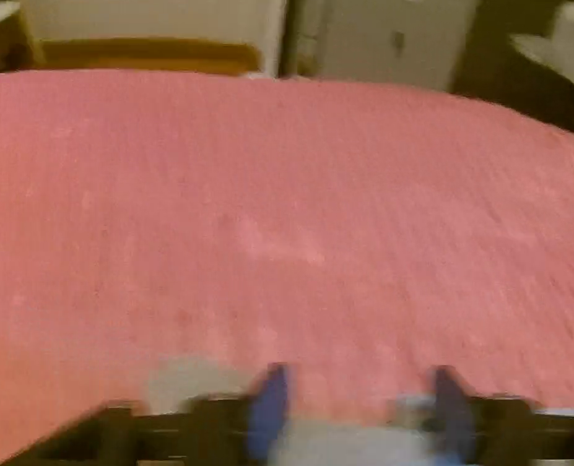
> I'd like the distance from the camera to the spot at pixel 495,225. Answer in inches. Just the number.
13.4
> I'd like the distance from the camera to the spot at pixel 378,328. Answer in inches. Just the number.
9.9
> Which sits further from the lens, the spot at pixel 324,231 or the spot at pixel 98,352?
spot at pixel 324,231
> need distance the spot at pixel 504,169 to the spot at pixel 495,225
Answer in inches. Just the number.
3.9
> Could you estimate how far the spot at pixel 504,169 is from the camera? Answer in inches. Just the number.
16.2
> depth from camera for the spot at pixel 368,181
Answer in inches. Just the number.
14.2
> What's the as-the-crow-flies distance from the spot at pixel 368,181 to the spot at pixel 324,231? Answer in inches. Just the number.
3.0
